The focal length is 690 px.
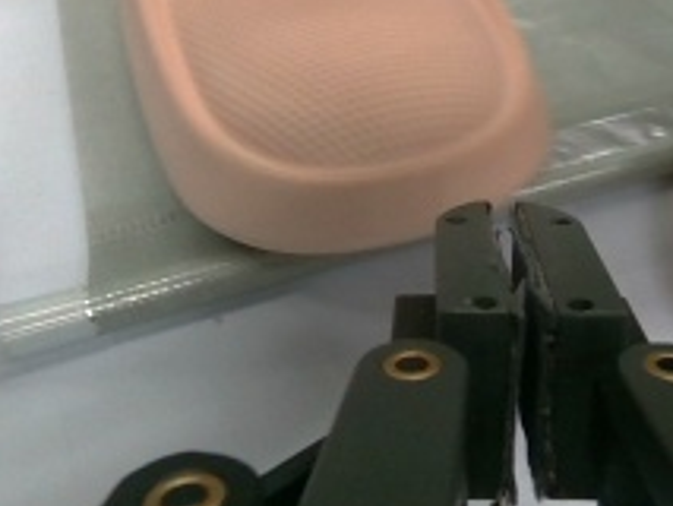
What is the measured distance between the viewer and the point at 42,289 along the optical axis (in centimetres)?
16.3

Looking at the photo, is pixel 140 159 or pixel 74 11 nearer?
pixel 140 159

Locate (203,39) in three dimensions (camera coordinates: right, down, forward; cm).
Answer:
(-2.7, -4.5, 15.3)

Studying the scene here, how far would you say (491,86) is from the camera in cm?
14.1

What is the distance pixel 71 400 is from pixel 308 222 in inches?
2.40

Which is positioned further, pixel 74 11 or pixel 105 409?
pixel 74 11

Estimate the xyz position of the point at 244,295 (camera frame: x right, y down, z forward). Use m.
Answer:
(-0.020, 0.010, 0.159)

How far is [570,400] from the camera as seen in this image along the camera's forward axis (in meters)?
0.077

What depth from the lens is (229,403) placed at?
145 mm

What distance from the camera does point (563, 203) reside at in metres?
0.168

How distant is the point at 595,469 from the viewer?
3.02 inches

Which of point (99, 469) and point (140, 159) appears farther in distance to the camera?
point (140, 159)

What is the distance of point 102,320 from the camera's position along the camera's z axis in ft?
0.503

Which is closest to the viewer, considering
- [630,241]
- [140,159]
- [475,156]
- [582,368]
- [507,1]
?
[582,368]

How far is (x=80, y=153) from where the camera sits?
7.33 inches

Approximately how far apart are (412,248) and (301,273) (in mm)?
27

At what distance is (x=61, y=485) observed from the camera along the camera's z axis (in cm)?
13.8

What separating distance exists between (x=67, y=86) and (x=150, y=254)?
6.6cm

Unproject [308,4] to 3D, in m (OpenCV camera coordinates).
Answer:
(-0.005, -0.055, 0.156)

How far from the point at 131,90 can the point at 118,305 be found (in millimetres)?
72

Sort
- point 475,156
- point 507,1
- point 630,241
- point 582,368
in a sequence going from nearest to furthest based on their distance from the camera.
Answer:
1. point 582,368
2. point 475,156
3. point 630,241
4. point 507,1

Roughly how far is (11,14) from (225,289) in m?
0.122

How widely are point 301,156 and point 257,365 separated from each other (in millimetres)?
46
